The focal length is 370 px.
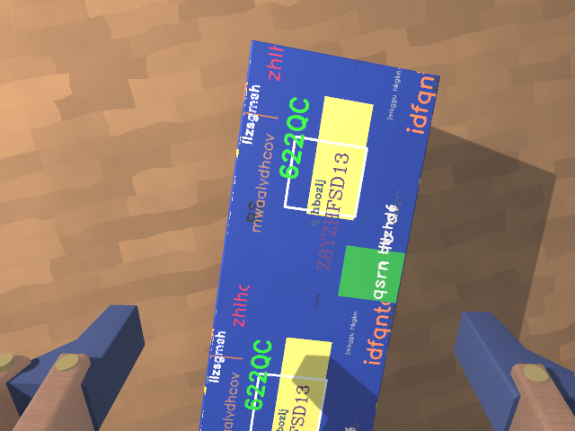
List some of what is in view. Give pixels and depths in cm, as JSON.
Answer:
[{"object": "box", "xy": [314, 241], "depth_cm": 15.6}]

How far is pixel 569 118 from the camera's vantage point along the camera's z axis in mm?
237

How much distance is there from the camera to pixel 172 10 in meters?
0.209

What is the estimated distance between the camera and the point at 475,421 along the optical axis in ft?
0.849

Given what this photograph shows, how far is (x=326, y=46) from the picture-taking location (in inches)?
8.62

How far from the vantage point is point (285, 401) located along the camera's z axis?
0.536 feet

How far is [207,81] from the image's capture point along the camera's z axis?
216 mm

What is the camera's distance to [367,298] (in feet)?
0.527

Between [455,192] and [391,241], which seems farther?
[455,192]

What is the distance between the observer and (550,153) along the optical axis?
23.9 centimetres

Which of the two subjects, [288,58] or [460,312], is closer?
[288,58]

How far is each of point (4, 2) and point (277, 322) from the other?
223 mm

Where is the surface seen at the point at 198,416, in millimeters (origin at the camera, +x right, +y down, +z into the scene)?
(-58, 130, 241)

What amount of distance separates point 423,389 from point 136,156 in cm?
23.9

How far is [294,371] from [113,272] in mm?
129

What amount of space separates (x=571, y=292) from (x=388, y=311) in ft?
0.574

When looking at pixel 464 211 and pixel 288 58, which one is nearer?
pixel 288 58

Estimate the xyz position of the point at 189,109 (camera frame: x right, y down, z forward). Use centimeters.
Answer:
(-5.7, -6.2, 21.7)
